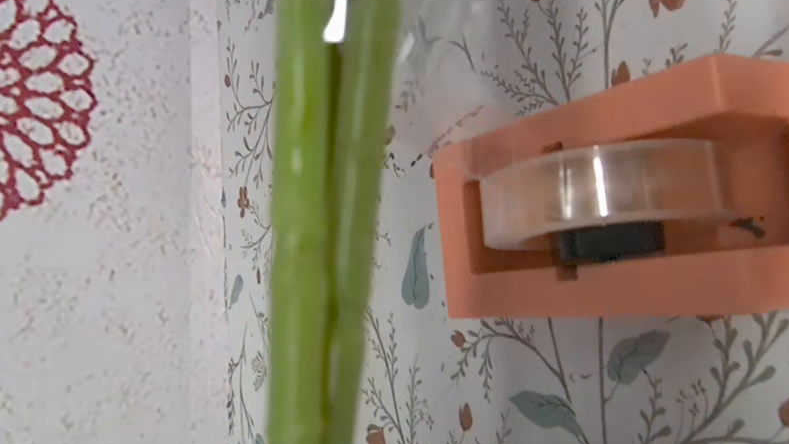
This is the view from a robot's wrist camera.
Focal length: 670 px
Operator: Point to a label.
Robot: not in frame
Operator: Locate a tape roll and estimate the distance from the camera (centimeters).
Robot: column 609, row 180, 12.7 cm
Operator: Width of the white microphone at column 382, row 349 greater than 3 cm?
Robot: no white microphone in view
